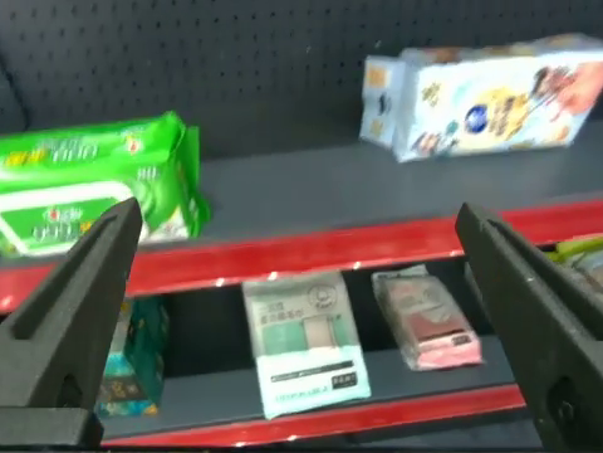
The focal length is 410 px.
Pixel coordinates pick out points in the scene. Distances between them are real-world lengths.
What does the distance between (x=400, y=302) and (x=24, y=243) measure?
641 millimetres

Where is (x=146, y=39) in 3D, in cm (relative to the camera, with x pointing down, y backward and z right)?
(-26.4, -56.6, -22.0)

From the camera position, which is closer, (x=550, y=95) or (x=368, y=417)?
(x=550, y=95)

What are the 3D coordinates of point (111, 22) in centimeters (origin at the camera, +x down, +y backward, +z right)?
(-28.1, -54.5, -26.2)

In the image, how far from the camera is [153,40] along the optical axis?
569 millimetres

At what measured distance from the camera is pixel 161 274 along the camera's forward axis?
0.387 meters

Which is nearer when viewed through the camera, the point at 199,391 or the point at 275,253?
the point at 275,253

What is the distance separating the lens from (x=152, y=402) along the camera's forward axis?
2.173ft

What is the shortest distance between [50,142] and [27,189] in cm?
4.9

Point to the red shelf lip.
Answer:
(284, 257)

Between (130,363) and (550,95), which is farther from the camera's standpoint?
(130,363)

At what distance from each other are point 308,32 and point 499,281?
0.575 metres

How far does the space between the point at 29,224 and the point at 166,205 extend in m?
0.121

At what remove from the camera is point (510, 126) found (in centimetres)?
46.4

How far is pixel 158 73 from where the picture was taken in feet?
1.948

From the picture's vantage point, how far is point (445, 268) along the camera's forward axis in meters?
0.919

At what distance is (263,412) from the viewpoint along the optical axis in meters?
0.682

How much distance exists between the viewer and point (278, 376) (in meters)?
0.664
